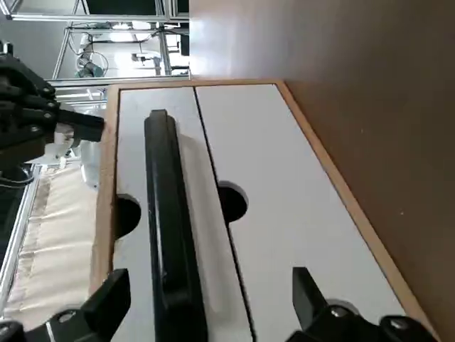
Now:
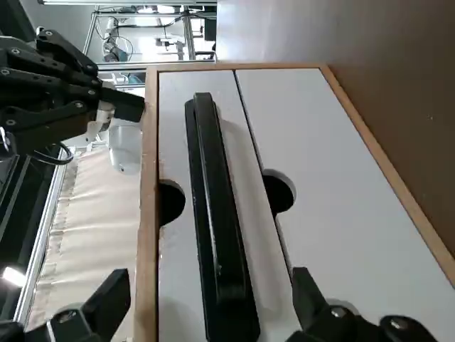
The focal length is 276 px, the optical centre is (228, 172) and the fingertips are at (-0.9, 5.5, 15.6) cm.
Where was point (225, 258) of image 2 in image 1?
[171, 265]
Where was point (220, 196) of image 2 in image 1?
[169, 207]
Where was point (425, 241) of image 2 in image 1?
[367, 243]
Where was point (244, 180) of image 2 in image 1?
[199, 192]
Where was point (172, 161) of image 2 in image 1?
[130, 176]
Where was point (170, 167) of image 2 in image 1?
[127, 182]
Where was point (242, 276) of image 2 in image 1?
[186, 281]
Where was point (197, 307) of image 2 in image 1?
[148, 316]
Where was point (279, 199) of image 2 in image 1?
[233, 209]
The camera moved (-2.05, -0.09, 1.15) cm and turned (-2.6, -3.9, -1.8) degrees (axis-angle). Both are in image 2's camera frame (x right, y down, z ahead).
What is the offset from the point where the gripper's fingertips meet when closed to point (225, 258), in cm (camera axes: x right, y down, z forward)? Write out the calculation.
Same point in image 1: (171, 265)
Lens distortion: small
With the camera's turn undone = (171, 265) rotated by (2.6, 3.9, 1.8) degrees = (188, 249)
Parallax in x = 188 − 225 = -37 px
Pixels from centre = 188 − 228 = -40 px
Depth = (focal length × move right − pixels from centre × move ahead) ÷ parallax = (276 × (-2.05) − (-40) × 1.15) ÷ (-37) = (-565.8 − (-46)) ÷ (-37) = -519.8 ÷ (-37) = 14.0 cm
Right of the camera = (x − centre x) × depth ÷ focal length = (225 − 228) × 14.0 ÷ 276 = -0.2 cm
Down from the camera = (y − centre y) × depth ÷ focal length = (258 − 172) × 14.0 ÷ 276 = 4.4 cm
Offset = (right, down, depth) − fingertips = (-0.2, 4.4, 14.0) − (-0.9, 5.5, 15.6) = (0.7, -1.1, -1.6) cm
If I closed now, would that point be between the fingertips? maybe
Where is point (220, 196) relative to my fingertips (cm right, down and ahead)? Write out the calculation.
Same point in image 1: (169, 207)
Lens distortion: small
With the camera's turn undone = (169, 207) rotated by (2.6, 3.9, 1.8) degrees = (188, 192)
Parallax in x = 188 − 220 = -32 px
Pixels from centre = 188 − 228 = -40 px
Depth = (focal length × move right − pixels from centre × move ahead) ÷ parallax = (276 × (-2.05) − (-40) × 1.15) ÷ (-32) = (-565.8 − (-46)) ÷ (-32) = -519.8 ÷ (-32) = 16.2 cm
Right of the camera = (x − centre x) × depth ÷ focal length = (220 − 228) × 16.2 ÷ 276 = -0.5 cm
Down from the camera = (y − centre y) × depth ÷ focal length = (196 − 172) × 16.2 ÷ 276 = 1.4 cm
Offset = (right, down, depth) − fingertips = (-0.5, 1.4, 16.2) − (-0.9, 5.5, 15.6) = (0.4, -4.1, 0.6) cm
If I closed now, would that point be between the fingertips? no
